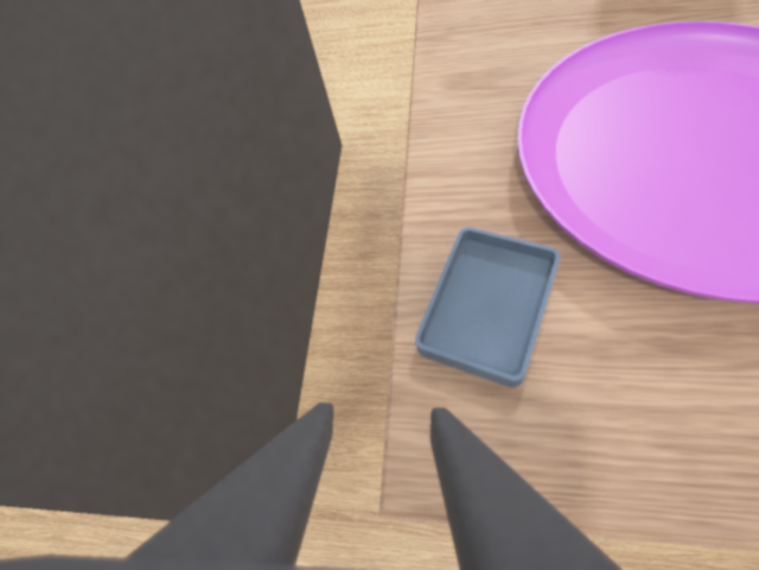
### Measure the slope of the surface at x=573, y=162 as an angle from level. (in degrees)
0

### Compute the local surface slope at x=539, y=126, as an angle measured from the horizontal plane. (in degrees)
26

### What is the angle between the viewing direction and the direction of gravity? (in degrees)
31

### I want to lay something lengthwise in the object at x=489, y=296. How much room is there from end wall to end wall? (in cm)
6.2

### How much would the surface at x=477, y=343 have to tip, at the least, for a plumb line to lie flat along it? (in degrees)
90

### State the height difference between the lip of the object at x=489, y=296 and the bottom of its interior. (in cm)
0.8

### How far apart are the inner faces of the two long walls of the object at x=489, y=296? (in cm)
4.3

